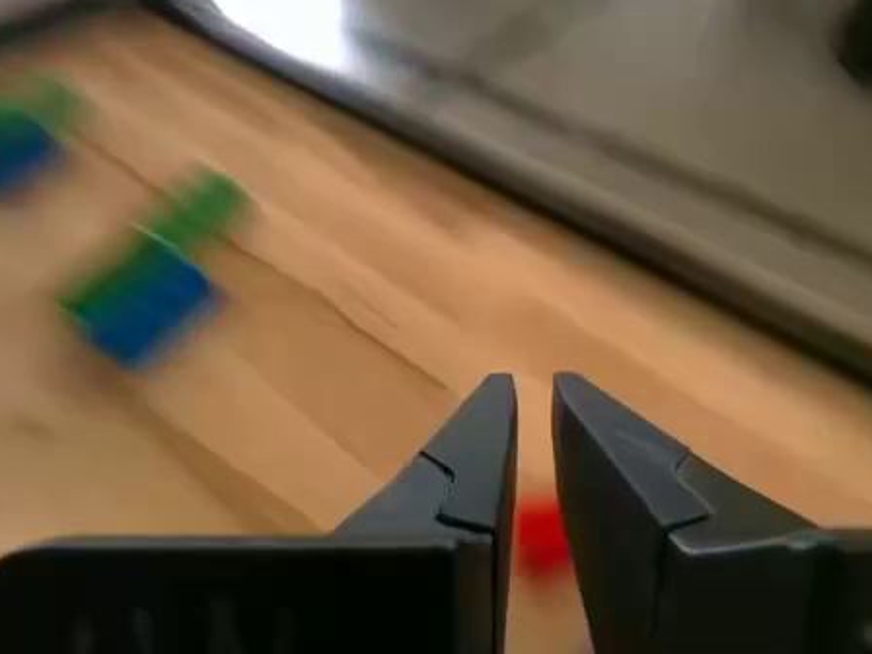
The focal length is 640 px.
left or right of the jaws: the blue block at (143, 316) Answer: Left
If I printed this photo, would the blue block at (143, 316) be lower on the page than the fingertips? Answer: No
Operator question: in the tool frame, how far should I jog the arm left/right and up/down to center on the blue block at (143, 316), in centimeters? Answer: 18.6 cm left and 6.5 cm down
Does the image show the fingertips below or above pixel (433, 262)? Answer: Below
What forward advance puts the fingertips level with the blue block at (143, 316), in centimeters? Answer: 20.3 cm
